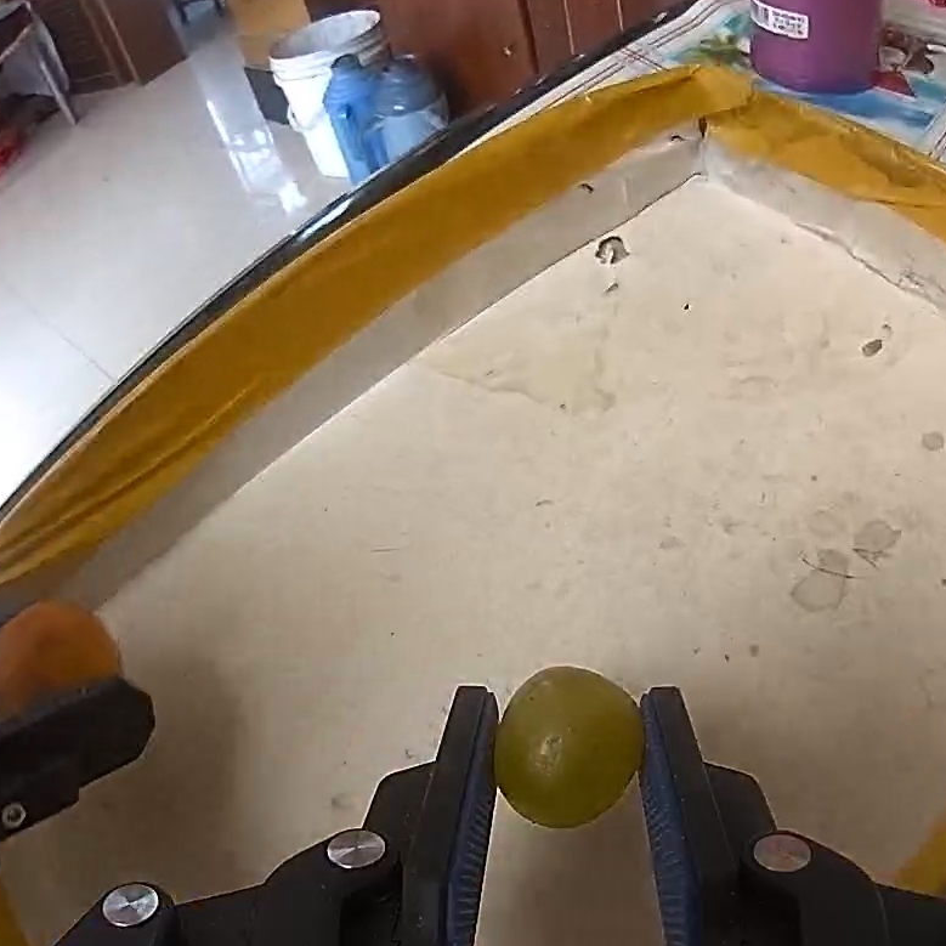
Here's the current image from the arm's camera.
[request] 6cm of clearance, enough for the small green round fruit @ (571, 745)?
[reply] yes
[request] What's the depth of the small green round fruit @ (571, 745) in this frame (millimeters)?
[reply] Somewhere near 109mm.
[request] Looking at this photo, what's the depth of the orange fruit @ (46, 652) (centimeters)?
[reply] I'd estimate 12.2cm.
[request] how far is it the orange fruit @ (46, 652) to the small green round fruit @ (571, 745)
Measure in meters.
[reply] I'd say 0.105m.
